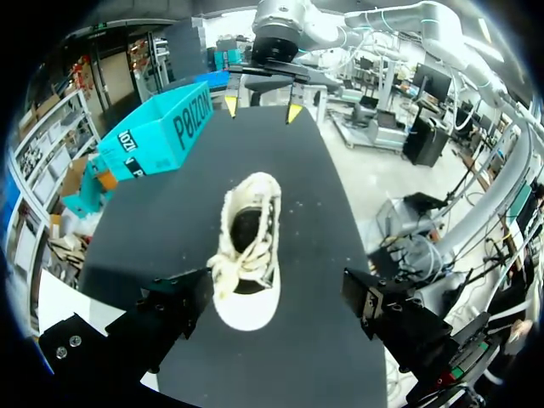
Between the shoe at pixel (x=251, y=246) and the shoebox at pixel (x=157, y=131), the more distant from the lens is the shoebox.
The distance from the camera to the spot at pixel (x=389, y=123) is 158.5 centimeters.
